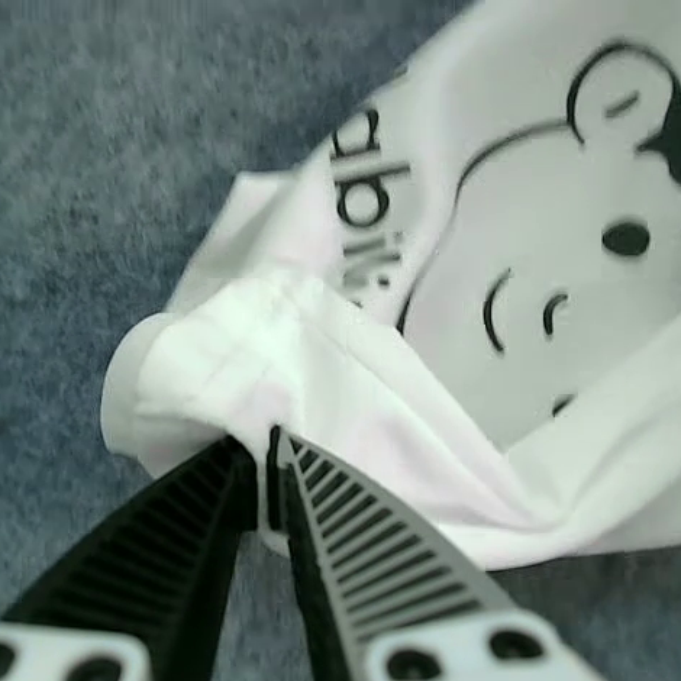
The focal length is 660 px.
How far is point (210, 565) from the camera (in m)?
0.102
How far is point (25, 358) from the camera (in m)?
0.181
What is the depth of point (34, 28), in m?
0.186
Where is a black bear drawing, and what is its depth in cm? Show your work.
Pixel: (626, 239)
Edges: (513, 130), (669, 321)
Span in the image = √((669 - 513)² + (321 - 130)²) = 247 px
True span ≈ 6.3 cm
Distance from the camera = focal length × true span / span in the image = 660 × 6.3 / 247 = 16.8 cm
